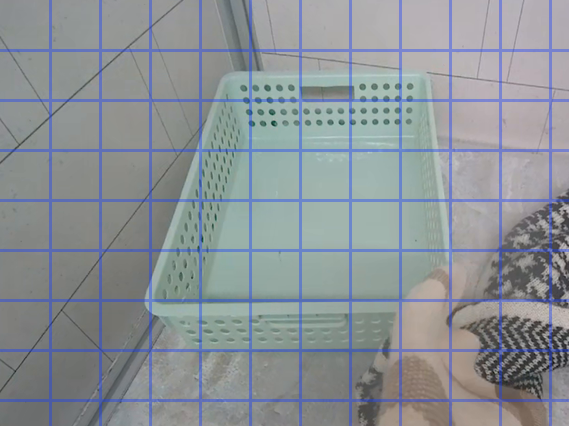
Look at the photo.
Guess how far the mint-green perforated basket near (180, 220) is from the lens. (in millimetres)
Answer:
Roughly 450 millimeters
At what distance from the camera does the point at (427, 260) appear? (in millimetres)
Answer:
Roughly 458 millimeters
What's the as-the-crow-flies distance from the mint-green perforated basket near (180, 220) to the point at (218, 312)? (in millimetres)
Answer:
Roughly 108 millimeters
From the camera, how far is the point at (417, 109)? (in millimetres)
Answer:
Roughly 569 millimeters
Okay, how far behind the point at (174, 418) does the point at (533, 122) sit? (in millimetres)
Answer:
Roughly 142 millimeters
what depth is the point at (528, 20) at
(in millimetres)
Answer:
Roughly 483 millimeters
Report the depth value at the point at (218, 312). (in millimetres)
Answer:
Roughly 373 millimeters
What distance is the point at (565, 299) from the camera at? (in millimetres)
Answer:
Roughly 351 millimeters
